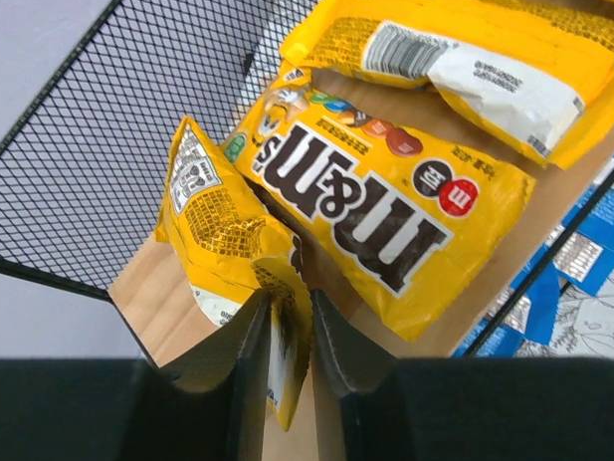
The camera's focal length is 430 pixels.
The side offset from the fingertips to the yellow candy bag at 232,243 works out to 20 millimetres to the left.
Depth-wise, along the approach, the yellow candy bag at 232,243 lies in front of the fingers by 11 millimetres.
